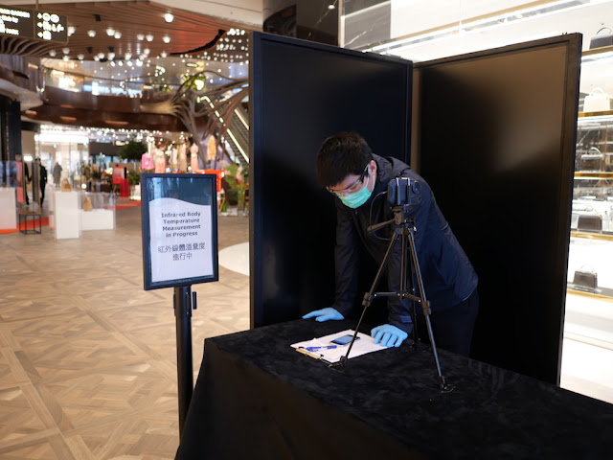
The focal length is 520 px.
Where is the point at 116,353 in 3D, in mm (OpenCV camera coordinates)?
(-1320, 854, 3621)

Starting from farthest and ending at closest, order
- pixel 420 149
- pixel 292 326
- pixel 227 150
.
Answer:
pixel 227 150, pixel 420 149, pixel 292 326

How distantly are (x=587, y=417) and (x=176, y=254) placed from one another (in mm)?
1361

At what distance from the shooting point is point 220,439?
1.63 meters

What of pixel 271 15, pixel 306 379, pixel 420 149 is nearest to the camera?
pixel 306 379

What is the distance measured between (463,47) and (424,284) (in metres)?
1.70

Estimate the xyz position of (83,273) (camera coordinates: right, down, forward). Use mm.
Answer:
(-2747, 538, 6434)

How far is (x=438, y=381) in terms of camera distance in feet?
4.64

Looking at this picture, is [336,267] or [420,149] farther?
[420,149]

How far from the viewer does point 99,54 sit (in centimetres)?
1155

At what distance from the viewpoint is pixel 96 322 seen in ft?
14.3

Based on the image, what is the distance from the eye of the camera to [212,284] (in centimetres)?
592

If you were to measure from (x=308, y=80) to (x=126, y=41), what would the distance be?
9.50 m

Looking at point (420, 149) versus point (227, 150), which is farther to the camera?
point (227, 150)

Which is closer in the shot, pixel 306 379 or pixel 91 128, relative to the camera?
pixel 306 379

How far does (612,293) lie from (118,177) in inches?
995

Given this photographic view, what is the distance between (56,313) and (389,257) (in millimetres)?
3816

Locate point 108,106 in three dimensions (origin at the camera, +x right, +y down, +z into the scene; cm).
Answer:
(-858, -534, 2262)

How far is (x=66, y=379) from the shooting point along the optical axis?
313 centimetres

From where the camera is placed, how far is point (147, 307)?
4.89 meters

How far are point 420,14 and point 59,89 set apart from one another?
2118 cm

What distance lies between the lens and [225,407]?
1.64 m

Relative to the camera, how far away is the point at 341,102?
2.39 m
